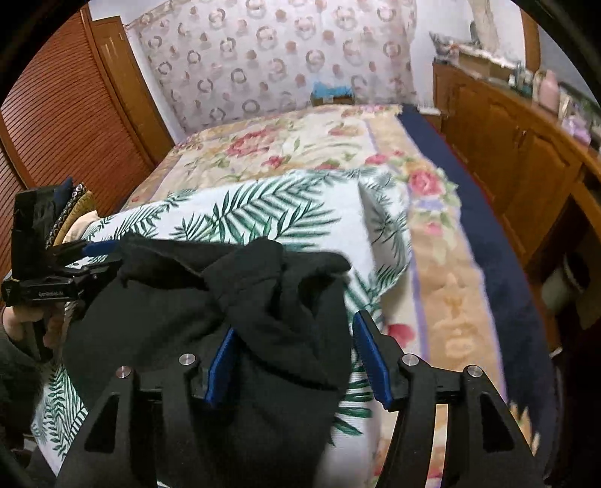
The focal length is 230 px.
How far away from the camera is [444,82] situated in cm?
112.2

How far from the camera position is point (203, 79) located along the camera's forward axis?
1.434 meters

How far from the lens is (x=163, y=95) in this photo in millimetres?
1503

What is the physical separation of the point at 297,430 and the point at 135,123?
4.830 ft

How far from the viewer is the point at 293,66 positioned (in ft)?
4.528

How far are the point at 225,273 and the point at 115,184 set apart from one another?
3.926 feet

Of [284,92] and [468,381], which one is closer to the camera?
[468,381]

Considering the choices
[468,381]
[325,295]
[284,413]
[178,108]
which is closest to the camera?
[468,381]

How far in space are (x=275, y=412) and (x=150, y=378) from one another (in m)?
0.055

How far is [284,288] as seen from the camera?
111 mm

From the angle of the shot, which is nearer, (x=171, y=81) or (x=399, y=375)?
(x=399, y=375)

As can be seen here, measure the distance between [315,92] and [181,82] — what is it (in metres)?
1.192

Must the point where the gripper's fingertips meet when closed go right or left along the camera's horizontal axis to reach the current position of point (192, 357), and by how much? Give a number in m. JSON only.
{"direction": "left", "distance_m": 0.040}

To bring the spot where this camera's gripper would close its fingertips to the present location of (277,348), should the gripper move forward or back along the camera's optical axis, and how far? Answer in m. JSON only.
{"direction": "back", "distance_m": 0.031}

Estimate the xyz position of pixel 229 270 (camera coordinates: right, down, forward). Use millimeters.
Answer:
(-36, 7, 116)

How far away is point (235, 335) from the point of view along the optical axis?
0.328 feet

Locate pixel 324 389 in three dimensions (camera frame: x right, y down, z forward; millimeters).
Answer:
(12, 61, 94)

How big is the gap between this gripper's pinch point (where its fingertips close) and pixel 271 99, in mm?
2026

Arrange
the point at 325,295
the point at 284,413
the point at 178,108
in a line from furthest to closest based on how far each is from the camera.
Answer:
the point at 178,108 → the point at 325,295 → the point at 284,413

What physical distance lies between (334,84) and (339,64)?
0.626 feet

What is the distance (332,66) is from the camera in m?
1.347

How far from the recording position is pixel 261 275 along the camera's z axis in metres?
0.114

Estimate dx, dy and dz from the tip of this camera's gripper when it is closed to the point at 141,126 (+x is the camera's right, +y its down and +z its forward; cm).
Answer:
(-90.8, -78.4, 83.1)

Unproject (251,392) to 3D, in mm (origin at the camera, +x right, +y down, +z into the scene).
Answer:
(-21, 62, 92)

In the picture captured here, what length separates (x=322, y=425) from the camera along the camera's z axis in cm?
8.3

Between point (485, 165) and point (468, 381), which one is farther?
point (485, 165)

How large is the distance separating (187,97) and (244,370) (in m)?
2.300
